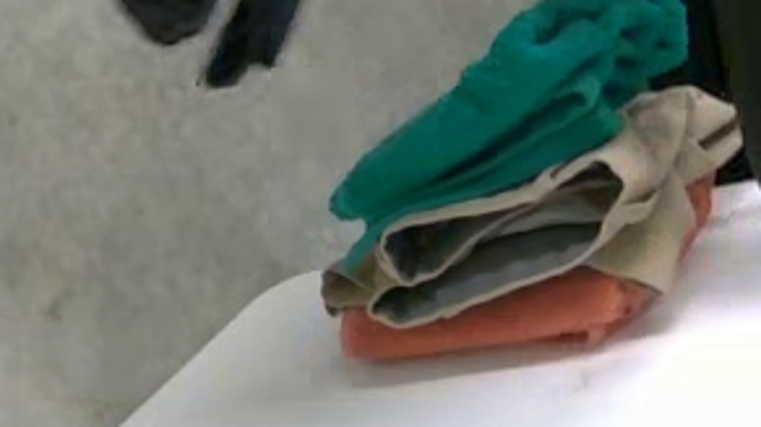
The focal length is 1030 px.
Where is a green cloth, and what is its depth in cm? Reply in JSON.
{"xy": [540, 102], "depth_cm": 54.8}
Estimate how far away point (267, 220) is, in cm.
99.3
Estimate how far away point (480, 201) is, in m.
0.569
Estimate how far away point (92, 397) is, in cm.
78.6
